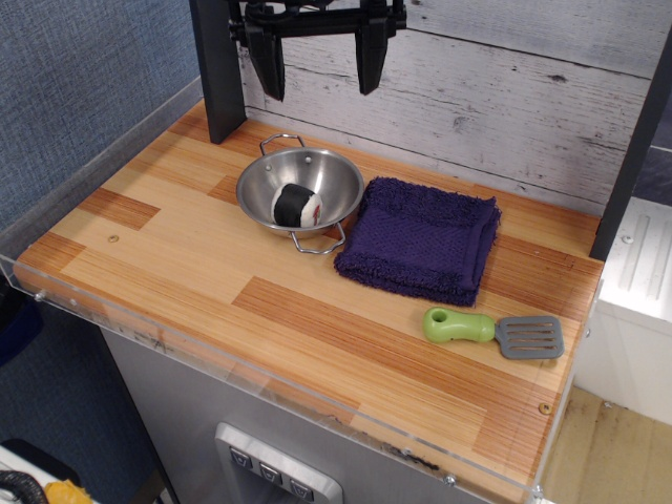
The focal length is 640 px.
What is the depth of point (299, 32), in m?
0.366
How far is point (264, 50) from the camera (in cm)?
36.4
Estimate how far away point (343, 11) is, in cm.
36.5
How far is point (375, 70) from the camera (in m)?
0.377
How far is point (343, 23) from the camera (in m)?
0.363
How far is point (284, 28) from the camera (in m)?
0.364
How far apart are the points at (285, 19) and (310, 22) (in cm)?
1.5
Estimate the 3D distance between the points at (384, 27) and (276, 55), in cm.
6.7
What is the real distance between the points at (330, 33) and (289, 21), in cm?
2.4
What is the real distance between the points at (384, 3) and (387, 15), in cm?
0.7
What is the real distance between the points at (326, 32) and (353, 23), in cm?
1.6
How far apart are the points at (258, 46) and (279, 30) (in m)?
0.016
